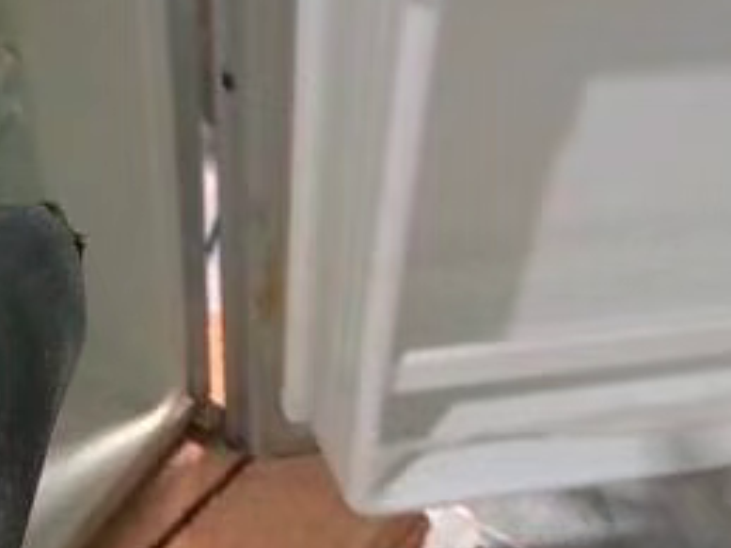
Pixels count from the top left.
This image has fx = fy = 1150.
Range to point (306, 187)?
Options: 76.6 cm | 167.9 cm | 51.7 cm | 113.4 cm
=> 51.7 cm
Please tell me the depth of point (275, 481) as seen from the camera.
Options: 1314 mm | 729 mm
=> 729 mm
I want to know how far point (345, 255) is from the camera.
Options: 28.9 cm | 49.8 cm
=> 49.8 cm
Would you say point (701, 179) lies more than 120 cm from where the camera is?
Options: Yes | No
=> No
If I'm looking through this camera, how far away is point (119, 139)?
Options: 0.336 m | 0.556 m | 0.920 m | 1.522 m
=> 0.556 m
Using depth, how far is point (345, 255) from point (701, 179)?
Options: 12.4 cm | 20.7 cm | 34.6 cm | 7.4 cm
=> 20.7 cm
